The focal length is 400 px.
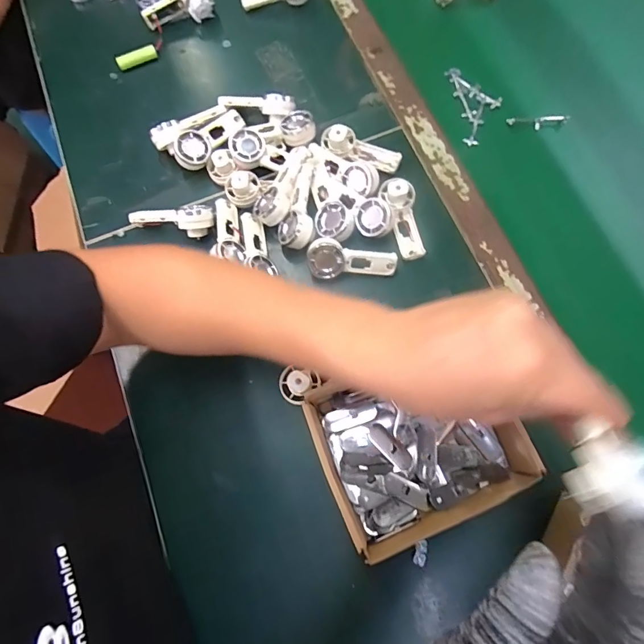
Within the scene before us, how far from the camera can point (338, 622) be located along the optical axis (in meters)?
0.370

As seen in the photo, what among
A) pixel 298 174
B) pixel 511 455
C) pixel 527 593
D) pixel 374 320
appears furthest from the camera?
pixel 298 174

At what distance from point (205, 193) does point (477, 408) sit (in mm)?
388

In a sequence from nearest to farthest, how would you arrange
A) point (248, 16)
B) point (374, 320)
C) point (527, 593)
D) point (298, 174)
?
point (527, 593) < point (374, 320) < point (298, 174) < point (248, 16)

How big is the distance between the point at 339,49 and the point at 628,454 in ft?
1.768

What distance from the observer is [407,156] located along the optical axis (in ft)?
1.541

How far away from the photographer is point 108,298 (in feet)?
0.939

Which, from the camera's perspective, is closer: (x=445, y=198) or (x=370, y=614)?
(x=370, y=614)

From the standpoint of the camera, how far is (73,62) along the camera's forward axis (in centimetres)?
51.9

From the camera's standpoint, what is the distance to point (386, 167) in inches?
17.91

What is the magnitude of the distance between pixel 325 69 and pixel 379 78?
0.070 metres

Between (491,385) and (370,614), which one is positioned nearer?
(491,385)

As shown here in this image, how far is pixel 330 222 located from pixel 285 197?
5.7cm

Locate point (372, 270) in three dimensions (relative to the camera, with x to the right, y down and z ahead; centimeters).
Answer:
(5.4, -5.5, 42.2)

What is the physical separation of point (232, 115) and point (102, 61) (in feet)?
0.677

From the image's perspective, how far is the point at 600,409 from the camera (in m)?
0.222

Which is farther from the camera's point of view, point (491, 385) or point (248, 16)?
point (248, 16)

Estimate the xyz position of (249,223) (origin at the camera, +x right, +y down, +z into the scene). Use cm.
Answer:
(-8.0, -10.8, 43.7)

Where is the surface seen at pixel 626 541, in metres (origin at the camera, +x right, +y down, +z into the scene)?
(0.132, 0.096, 0.173)

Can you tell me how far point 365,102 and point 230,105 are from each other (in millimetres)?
166

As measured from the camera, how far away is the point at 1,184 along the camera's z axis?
1024 millimetres

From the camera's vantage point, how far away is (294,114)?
459 millimetres

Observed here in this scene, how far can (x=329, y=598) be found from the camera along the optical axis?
383mm
